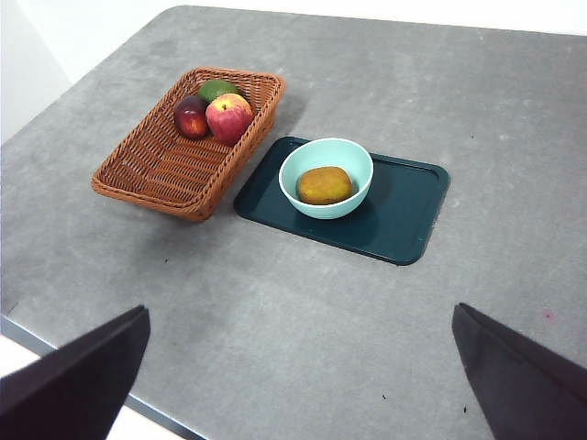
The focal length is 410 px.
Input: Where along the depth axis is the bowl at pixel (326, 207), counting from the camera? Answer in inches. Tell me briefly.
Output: The bowl at pixel (326, 207) sits 19.4 inches from the camera.
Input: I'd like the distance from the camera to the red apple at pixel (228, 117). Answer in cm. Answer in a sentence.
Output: The distance between the lens and the red apple at pixel (228, 117) is 60.6 centimeters.
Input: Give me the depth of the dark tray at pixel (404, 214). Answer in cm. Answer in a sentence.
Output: The z-distance from the camera to the dark tray at pixel (404, 214) is 52.8 centimeters.
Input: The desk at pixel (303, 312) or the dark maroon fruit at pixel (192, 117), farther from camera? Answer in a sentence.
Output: Depth comparison of the desk at pixel (303, 312) and the dark maroon fruit at pixel (192, 117): the farther is the dark maroon fruit.
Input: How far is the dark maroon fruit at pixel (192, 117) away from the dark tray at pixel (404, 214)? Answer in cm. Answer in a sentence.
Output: The dark maroon fruit at pixel (192, 117) and the dark tray at pixel (404, 214) are 35.4 centimeters apart.
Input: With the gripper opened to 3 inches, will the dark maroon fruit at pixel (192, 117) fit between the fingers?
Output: Yes.
